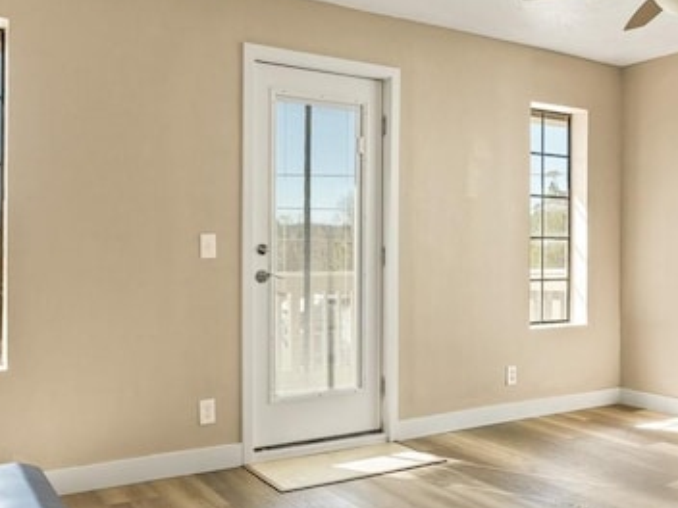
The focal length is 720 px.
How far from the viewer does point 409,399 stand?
4508 mm

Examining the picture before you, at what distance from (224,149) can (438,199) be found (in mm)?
1479

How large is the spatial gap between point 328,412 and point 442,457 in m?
0.70

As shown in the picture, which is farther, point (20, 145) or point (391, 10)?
point (391, 10)

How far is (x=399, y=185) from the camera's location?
4.44 metres

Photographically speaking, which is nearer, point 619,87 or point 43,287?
point 43,287

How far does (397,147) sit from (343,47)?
679 mm

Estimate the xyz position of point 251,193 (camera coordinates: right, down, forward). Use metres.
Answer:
(-0.47, -0.33, 3.91)

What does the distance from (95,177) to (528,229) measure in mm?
2931

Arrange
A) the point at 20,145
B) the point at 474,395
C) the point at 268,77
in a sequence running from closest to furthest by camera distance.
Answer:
the point at 20,145 < the point at 268,77 < the point at 474,395

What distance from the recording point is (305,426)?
420 cm

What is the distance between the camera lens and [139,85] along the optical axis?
359cm

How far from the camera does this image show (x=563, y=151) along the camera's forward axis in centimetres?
538

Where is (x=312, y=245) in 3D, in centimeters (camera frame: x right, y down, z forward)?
(-15, -5, 421)

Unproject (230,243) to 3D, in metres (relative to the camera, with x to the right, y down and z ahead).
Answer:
(-0.57, -0.06, 3.87)

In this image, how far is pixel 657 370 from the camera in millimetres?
5250

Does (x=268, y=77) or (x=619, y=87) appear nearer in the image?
(x=268, y=77)

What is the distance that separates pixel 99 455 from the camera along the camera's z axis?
3.53 metres

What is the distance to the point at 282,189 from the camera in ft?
13.4

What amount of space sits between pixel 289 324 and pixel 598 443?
6.63ft

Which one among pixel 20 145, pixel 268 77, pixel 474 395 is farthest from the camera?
pixel 474 395

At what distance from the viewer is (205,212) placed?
3.78 m

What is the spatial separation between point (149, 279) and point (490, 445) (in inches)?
87.3
